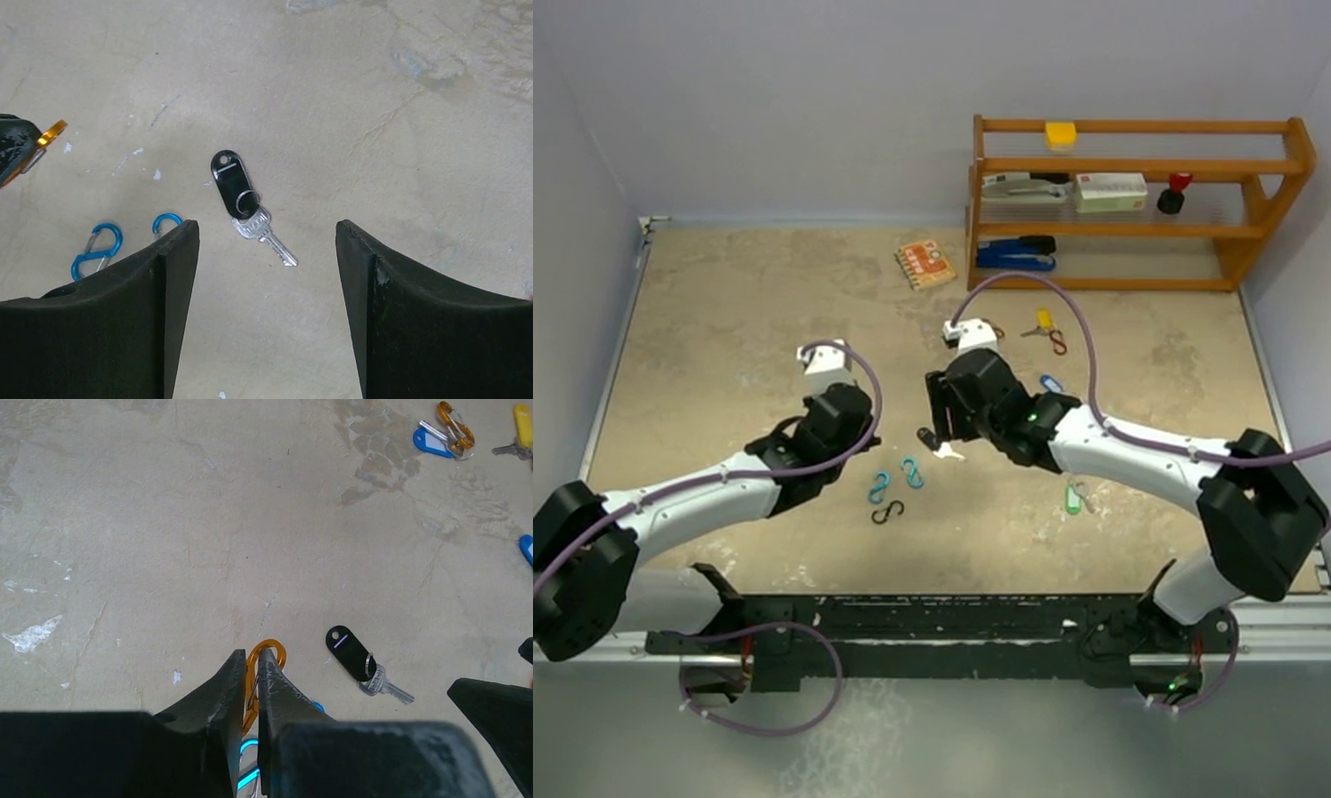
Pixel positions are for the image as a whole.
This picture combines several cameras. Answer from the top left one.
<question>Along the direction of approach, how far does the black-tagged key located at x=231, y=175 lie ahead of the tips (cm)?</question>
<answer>Estimated 7.5 cm.</answer>
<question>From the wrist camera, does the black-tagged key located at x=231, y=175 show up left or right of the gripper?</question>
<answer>Left, no doubt.</answer>
